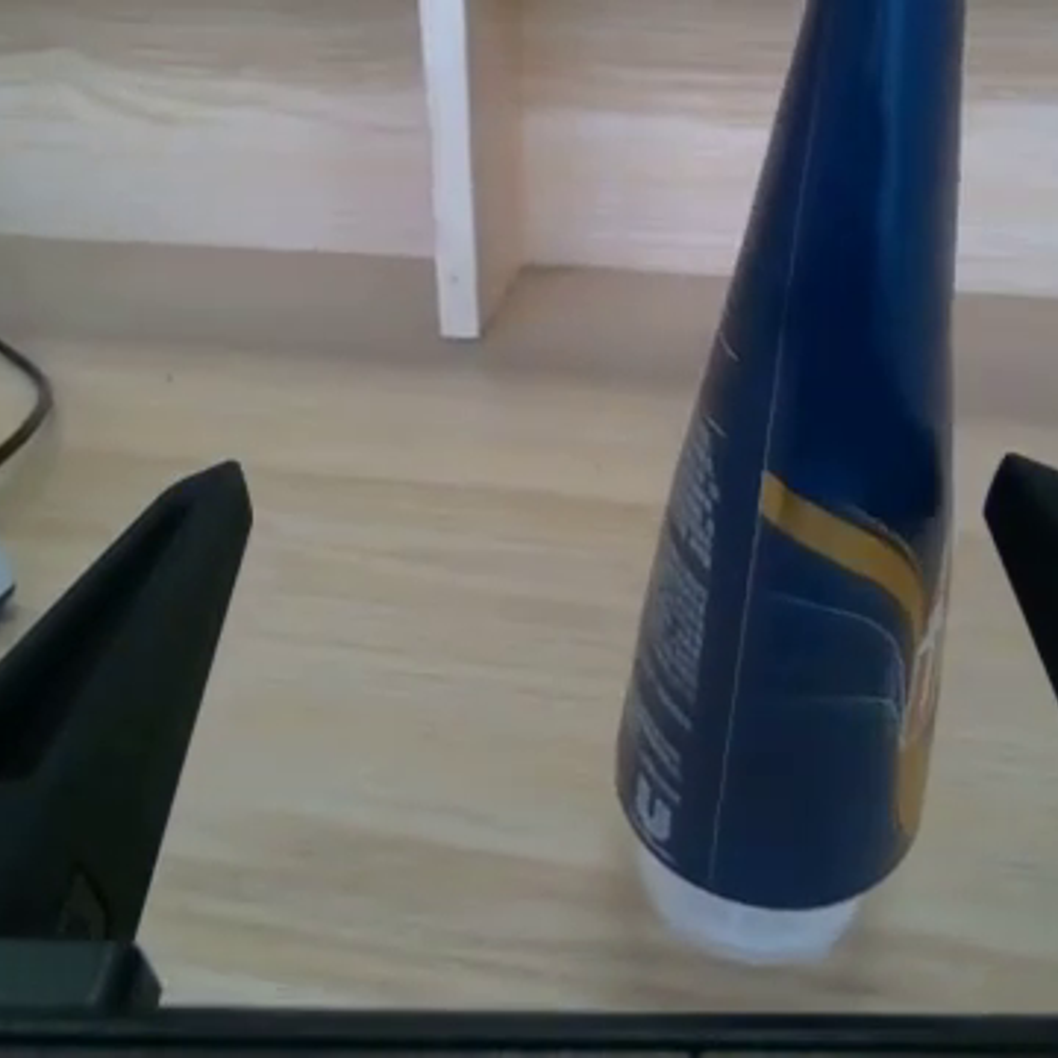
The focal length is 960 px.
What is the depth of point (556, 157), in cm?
48.2
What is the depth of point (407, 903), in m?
0.20
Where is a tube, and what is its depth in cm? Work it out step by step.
Position in the image: (812, 559)
Endpoints: (681, 457), (949, 492)
Apparent size = √((949 - 681)² + (492 - 457)²) = 270 px
True size ≈ 3.4 cm
Depth = focal length × true size / apparent size = 960 × 3.4 / 270 = 12.1 cm
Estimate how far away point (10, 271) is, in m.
0.52
